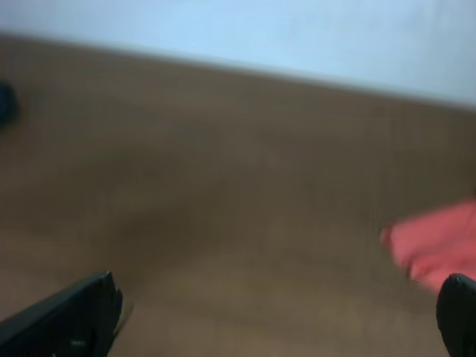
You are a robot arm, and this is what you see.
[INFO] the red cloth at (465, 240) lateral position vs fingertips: 9.6in right
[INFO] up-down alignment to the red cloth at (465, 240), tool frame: 8.2in down
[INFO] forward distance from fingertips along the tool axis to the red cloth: 11.7in
